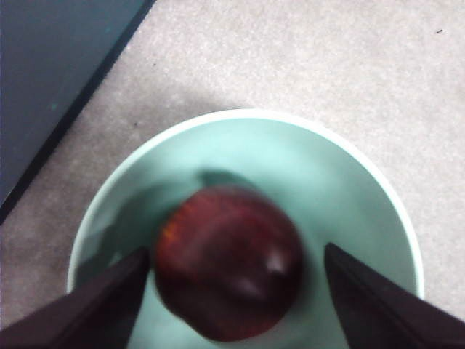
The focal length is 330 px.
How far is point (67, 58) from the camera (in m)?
0.176
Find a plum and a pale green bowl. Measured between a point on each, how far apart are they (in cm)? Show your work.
Plum: at (229, 273), depth ≈ 10.7 cm
Pale green bowl: at (240, 117), depth ≈ 12.2 cm
Offset in the image plane ≈ 5.3 cm
Depth offset = 12.2 − 10.7 = 1.5 cm
Total distance = √(offset in the image plane² + depth offset²) = √(5.3² + 1.5²) = 5.5 cm
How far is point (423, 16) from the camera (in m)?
0.192
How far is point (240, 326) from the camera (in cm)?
11.0
